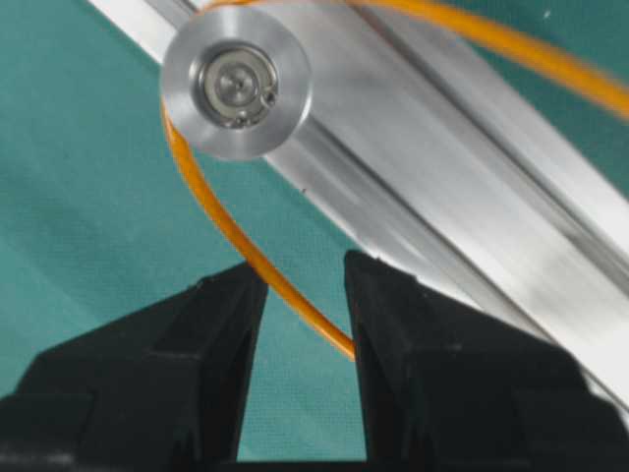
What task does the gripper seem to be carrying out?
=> Handling a belt around a pulley
Pixel (250, 56) or pixel (361, 93): which one is farther away from the camera?
=> Pixel (361, 93)
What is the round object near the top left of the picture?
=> It is a silver metal pulley or wheel with a recessed center.
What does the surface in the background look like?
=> A green, fabric-like surface
How far off is the spot at (236, 85) from whoever took this picture? Round it.
=> 13 centimetres
Verify: pixel (305, 275) has smaller depth from the camera than pixel (329, 119).
=> No
Any idea how far the spot at (236, 85) is from pixel (305, 275)? Round it.
=> 9 centimetres
